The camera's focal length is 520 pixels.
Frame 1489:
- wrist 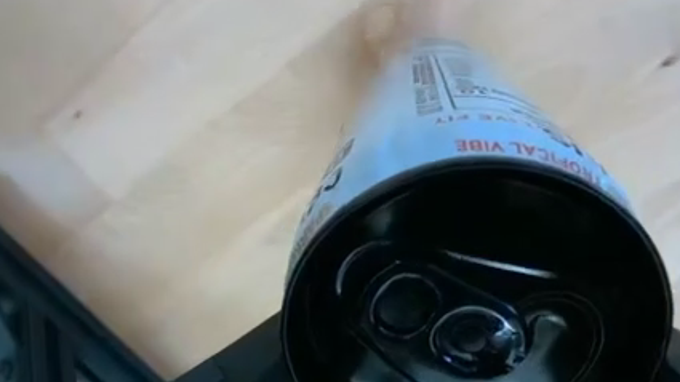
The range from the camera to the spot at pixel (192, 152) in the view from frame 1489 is 25 centimeters.
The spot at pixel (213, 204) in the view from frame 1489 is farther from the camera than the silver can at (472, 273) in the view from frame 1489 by 19 centimeters.
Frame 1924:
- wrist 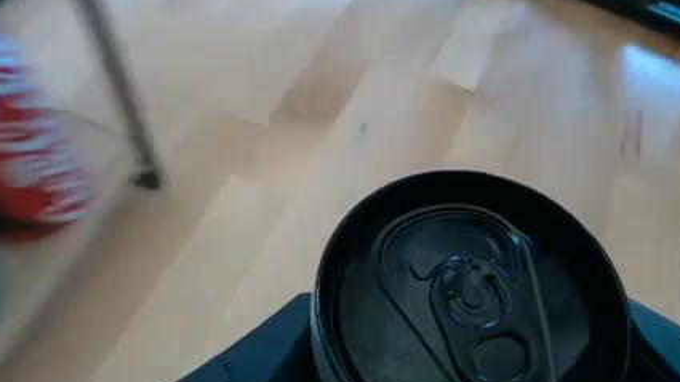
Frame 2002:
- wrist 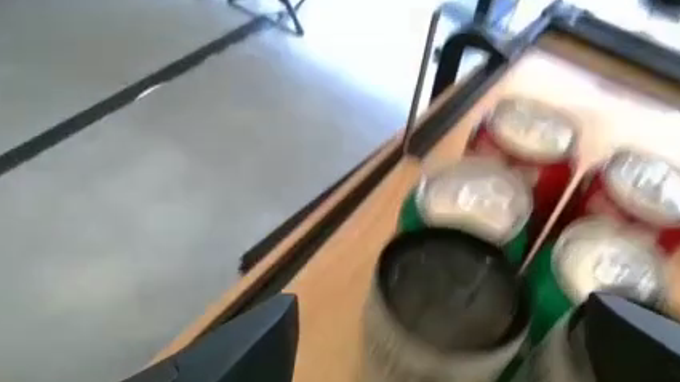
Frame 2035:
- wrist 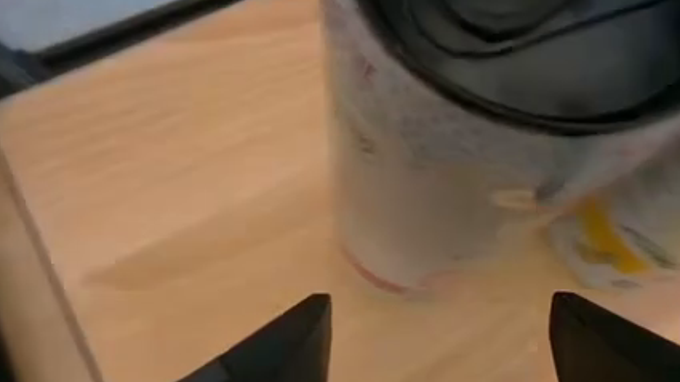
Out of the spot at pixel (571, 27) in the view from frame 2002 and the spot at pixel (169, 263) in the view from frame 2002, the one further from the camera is the spot at pixel (169, 263) in the view from frame 2002.
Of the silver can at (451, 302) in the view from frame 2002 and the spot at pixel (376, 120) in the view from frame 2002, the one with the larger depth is the spot at pixel (376, 120) in the view from frame 2002.
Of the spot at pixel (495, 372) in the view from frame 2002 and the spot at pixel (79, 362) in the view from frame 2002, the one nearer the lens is the spot at pixel (495, 372) in the view from frame 2002.
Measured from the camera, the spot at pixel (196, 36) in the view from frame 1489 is 23 centimeters away.
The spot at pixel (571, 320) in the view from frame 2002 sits 16 centimeters from the camera.
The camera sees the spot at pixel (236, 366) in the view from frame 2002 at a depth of 7 centimeters.
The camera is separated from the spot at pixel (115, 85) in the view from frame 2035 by 24 centimeters.
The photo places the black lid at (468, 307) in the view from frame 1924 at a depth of 8 centimeters.
